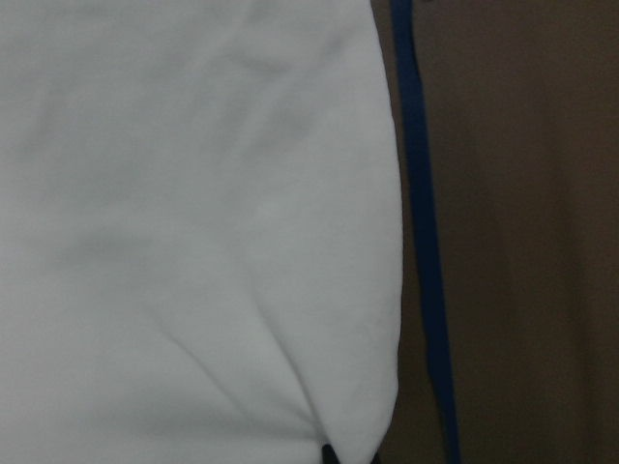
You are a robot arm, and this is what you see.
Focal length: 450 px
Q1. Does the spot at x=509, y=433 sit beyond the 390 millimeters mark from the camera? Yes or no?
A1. No

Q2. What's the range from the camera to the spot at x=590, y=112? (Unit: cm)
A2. 18 centimeters

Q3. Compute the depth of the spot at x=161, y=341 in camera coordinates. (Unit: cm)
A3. 19 centimeters

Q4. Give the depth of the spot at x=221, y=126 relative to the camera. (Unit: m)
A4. 0.18 meters

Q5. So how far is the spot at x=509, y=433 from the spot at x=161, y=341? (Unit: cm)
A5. 15 centimeters

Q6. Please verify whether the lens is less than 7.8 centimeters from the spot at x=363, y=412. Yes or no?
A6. No

